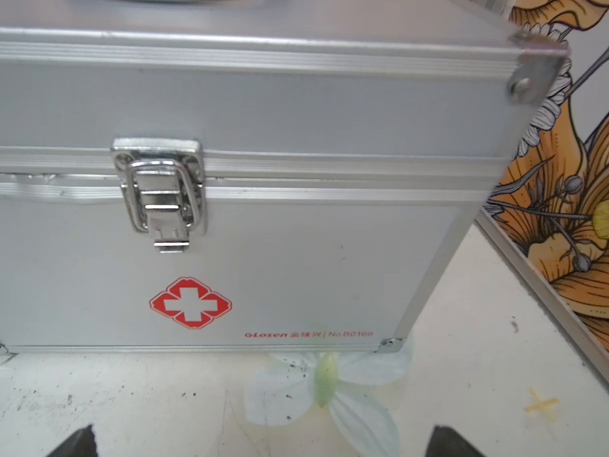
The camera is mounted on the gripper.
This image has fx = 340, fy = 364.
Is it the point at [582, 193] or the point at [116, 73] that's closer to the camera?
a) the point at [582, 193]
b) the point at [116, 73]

b)

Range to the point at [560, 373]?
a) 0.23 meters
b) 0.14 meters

a)

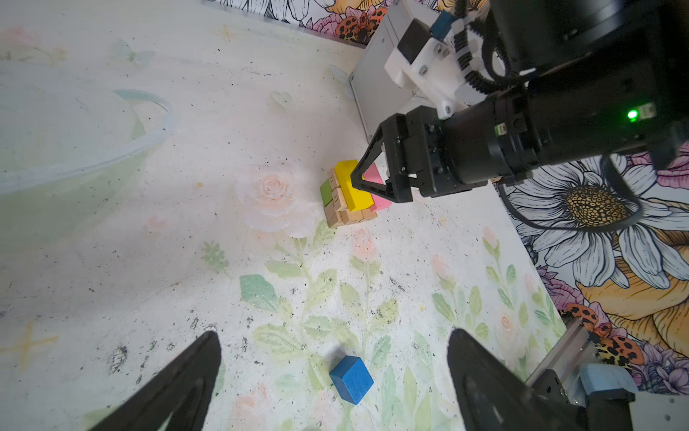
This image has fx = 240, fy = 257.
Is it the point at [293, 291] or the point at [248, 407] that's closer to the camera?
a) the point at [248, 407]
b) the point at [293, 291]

a)

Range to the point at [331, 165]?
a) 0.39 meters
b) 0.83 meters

a)

